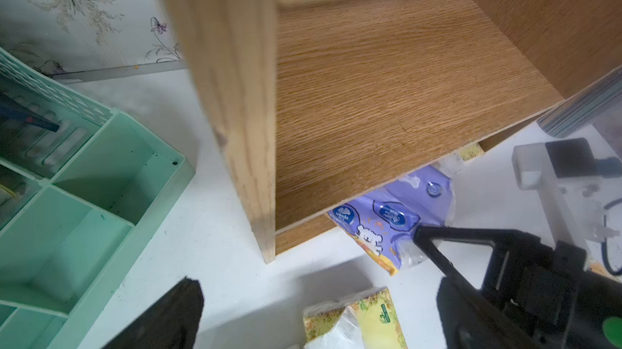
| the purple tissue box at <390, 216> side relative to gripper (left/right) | right |
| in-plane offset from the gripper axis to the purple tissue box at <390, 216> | right 2.7in / down 3.4in |
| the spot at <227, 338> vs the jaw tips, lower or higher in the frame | lower |
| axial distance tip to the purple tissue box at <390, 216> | 5.3in |
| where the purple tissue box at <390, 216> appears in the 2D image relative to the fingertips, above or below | above |
